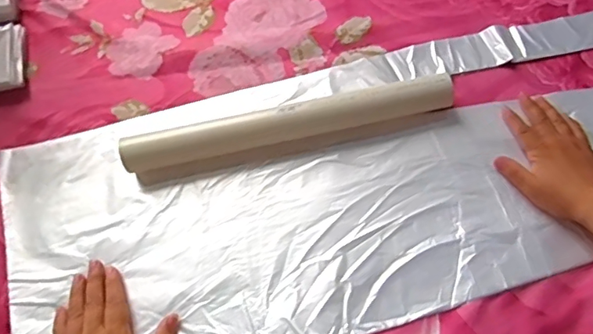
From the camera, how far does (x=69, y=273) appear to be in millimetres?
520

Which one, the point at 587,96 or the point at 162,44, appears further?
the point at 162,44

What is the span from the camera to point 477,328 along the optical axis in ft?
1.48

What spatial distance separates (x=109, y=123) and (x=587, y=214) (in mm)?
522

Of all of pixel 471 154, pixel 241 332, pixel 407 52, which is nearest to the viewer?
pixel 241 332

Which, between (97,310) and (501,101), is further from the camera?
(501,101)

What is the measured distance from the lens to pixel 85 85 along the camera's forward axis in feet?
2.03

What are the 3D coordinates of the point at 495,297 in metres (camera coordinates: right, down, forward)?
(0.196, 0.129, 0.463)

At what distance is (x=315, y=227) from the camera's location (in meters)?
0.51

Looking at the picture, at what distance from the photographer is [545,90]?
553mm

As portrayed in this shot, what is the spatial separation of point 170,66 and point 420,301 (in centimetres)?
39.8

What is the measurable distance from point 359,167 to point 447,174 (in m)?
0.10

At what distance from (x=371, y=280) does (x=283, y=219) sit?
0.11 metres

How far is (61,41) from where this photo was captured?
648mm

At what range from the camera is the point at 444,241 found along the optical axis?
0.49m

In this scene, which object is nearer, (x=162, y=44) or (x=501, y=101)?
(x=501, y=101)

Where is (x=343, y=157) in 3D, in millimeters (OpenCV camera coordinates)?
(53, -10, 544)

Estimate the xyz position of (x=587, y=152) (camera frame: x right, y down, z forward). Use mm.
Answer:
(307, -16, 487)

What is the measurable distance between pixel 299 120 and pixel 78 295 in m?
0.28

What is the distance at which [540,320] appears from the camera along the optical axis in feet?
1.48

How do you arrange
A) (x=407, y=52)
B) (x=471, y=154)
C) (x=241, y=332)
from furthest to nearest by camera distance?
(x=407, y=52) > (x=471, y=154) > (x=241, y=332)

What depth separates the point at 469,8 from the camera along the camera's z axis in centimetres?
60.9

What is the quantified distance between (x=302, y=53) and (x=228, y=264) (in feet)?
0.88
